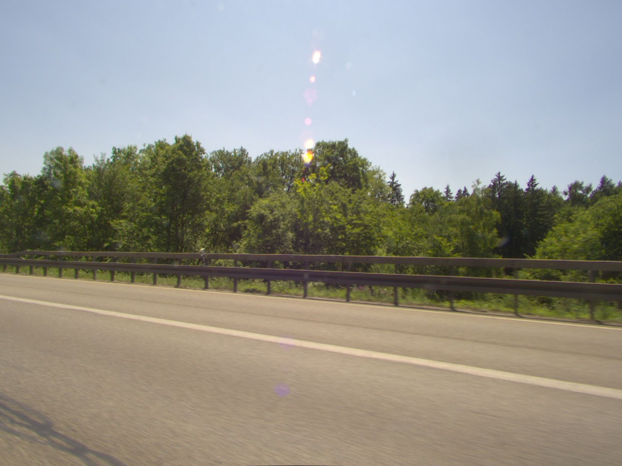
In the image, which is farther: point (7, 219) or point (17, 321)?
point (7, 219)

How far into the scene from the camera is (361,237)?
68.8 feet

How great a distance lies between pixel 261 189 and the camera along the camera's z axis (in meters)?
25.4

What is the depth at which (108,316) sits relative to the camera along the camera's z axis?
301 inches

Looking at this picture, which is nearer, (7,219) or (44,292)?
(44,292)

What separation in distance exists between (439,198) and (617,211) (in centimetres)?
2943

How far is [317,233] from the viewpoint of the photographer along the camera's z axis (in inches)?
797

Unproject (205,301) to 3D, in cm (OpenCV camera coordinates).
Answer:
(-271, 170, 961)

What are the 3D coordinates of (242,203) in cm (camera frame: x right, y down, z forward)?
(-467, -192, 2590)

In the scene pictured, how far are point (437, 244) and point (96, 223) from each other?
2909 centimetres

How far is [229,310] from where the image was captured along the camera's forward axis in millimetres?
8440

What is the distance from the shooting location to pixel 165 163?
23.1 metres

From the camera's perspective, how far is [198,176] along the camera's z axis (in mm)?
24318

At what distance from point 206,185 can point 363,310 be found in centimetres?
1677

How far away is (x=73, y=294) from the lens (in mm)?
10815

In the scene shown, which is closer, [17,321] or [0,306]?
[17,321]

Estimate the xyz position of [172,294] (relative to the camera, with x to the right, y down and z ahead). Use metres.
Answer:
(-4.10, 1.74, 11.09)

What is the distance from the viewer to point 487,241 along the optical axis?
32772 mm

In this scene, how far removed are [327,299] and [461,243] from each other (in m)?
29.9

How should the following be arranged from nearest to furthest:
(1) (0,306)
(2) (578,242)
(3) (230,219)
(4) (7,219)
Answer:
(1) (0,306) → (2) (578,242) → (3) (230,219) → (4) (7,219)

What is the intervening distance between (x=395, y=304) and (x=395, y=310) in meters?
1.23

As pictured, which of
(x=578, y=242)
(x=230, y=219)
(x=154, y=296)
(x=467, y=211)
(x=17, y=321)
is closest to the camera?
(x=17, y=321)

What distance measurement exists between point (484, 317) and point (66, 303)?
969 cm
